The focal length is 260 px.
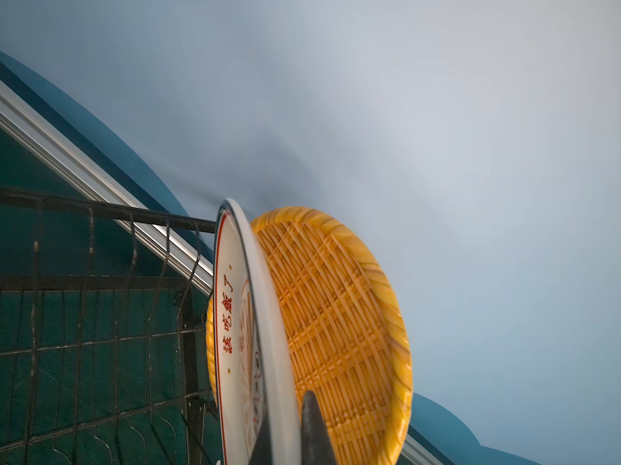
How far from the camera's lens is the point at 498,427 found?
0.450m

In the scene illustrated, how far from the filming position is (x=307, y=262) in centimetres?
16.8

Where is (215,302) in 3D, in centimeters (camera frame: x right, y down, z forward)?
(-7.4, 5.2, 19.3)

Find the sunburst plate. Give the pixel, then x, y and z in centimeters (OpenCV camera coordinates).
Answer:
(233, 322), at (-5.8, 6.4, 18.7)

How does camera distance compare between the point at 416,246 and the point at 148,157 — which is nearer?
the point at 416,246

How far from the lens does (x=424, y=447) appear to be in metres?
0.589

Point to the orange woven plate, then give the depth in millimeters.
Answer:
(336,322), 148 millimeters

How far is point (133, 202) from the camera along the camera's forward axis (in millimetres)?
327

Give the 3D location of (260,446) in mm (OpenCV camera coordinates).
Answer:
(-12, 48, 58)

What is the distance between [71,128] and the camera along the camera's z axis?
322mm

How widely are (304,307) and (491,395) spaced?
1.329 feet

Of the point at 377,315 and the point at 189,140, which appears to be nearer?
the point at 377,315

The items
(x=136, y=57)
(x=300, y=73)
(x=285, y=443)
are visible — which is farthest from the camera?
(x=136, y=57)

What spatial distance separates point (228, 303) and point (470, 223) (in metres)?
0.218

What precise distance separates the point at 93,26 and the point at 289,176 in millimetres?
220

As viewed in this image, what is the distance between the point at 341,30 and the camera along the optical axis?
19.0cm

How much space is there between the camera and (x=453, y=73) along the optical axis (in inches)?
7.38

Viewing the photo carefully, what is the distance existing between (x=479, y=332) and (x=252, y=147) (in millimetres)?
330

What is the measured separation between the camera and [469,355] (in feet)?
1.176
